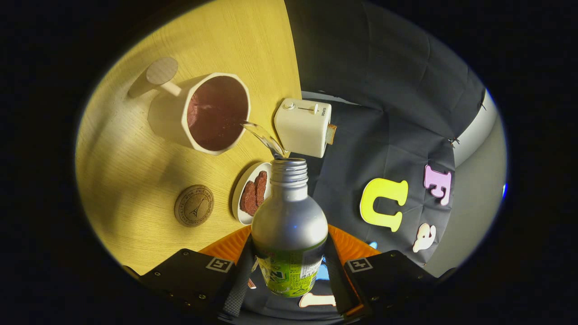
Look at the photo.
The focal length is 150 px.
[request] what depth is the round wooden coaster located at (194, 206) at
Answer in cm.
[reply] It's 20.1 centimetres away.
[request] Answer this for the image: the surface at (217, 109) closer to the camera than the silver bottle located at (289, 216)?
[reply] No
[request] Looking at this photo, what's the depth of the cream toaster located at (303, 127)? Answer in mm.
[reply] The camera is 385 millimetres from the cream toaster located at (303, 127).
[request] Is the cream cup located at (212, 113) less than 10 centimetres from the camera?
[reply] No
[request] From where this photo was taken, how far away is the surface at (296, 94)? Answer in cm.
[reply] Depth: 51.2 centimetres.
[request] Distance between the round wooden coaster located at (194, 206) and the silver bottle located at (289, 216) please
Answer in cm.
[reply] About 19.6 centimetres, straight-line.
